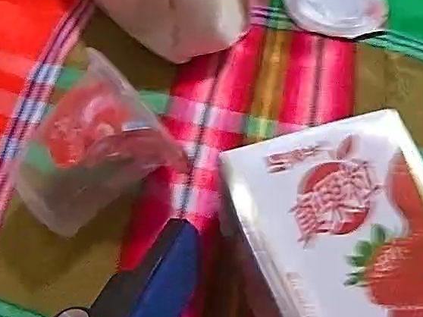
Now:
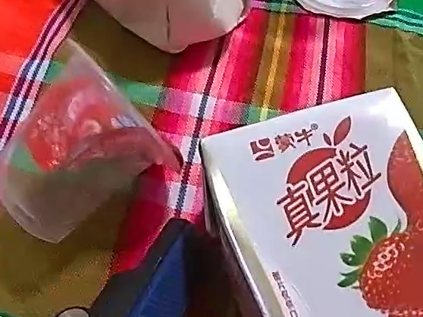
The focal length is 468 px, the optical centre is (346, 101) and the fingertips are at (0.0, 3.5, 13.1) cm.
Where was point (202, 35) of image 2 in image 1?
[206, 48]
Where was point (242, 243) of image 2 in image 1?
[258, 247]
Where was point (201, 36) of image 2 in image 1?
[205, 49]
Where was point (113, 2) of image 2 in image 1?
[122, 13]
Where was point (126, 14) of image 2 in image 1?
[134, 25]
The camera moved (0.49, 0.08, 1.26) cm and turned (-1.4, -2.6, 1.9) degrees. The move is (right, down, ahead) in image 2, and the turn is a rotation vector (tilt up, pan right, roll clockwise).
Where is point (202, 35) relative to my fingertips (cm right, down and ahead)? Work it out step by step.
In image 1: (206, 48)
Lens distortion: small
Without the rotation = (206, 48) rotated by (1.4, 2.6, -1.9) degrees = (227, 41)
Parallax in x = 227 − 202 = 25 px
Pixels from centre = 227 − 346 = -119 px
Depth = (focal length × move right − pixels from centre × move ahead) / parallax = (468 × 0.49 − (-119) × 1.26) / 25 = (229.32 − (-149.94)) / 25 = 379.26 / 25 = 15.2 cm
Right of the camera ≈ -4.9 cm
Down from the camera ≈ -2.2 cm
Offset = (right, down, depth) − fingertips = (-4.9, -2.2, 15.2) − (0.0, 3.5, 13.1) = (-4.9, -5.7, 2.1) cm
Between the fingers? no
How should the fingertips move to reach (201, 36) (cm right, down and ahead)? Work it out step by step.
In image 1: (205, 49)
Lens distortion: small
Without the rotation = (205, 49) rotated by (1.4, 2.6, -1.9) degrees = (226, 42)
Parallax in x = 226 − 201 = 25 px
Pixels from centre = 226 − 346 = -120 px
Depth = (focal length × move right − pixels from centre × move ahead) / parallax = (468 × 0.49 − (-120) × 1.26) / 25 = (229.32 − (-151.2)) / 25 = 380.52 / 25 = 15.2 cm
Right of the camera ≈ -4.9 cm
Down from the camera ≈ -2.2 cm
Offset = (right, down, depth) − fingertips = (-4.9, -2.2, 15.2) − (0.0, 3.5, 13.1) = (-4.9, -5.7, 2.1) cm
Between the fingers? no
